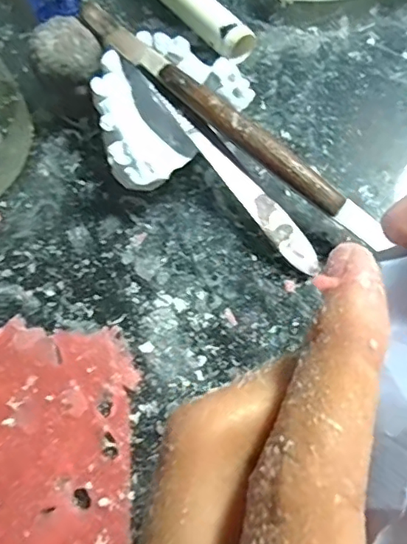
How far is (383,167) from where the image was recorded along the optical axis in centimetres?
20.9

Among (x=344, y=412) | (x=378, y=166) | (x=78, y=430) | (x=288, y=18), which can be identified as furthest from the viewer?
(x=288, y=18)

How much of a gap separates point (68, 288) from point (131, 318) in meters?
0.027

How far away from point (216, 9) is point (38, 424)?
0.583 ft

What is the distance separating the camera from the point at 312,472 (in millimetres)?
70

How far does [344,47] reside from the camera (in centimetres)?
22.9

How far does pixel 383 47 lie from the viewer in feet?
0.747

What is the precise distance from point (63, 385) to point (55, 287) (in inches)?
1.45

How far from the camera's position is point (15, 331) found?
7.73 inches

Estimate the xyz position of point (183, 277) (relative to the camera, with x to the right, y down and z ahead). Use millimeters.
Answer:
(-7, 2, 201)

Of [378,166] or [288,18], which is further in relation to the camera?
[288,18]

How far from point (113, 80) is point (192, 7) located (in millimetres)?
53

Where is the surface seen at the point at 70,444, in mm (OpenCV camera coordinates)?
(-44, 57, 183)

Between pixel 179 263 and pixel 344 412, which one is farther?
pixel 179 263

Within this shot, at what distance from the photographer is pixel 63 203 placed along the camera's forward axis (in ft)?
0.708

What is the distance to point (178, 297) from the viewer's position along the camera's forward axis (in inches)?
7.79

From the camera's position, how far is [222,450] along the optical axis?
8.3 centimetres

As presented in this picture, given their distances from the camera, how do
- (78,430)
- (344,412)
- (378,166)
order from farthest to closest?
(378,166)
(78,430)
(344,412)

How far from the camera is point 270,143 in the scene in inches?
7.63

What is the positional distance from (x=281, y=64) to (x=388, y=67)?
0.152 feet

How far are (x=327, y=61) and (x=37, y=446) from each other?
0.621ft

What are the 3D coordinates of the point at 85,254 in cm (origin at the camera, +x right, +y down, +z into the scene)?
(-4.4, -0.7, 20.8)

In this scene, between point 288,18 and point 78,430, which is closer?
point 78,430
